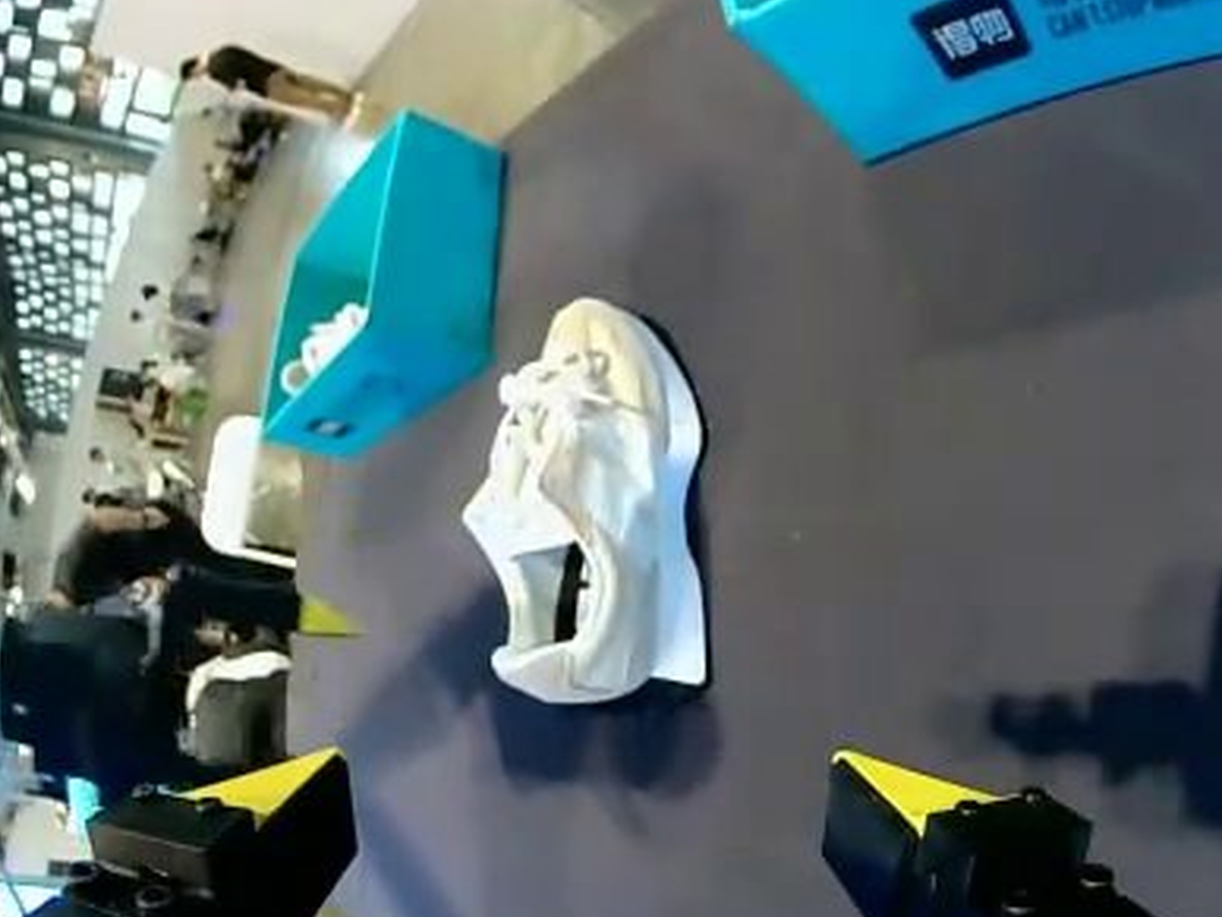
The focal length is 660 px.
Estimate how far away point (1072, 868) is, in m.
0.061
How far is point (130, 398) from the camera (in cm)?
621.3
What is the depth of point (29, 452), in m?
5.779
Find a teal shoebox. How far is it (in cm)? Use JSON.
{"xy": [404, 244], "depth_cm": 59.4}
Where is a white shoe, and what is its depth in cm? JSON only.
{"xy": [581, 505], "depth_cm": 36.9}
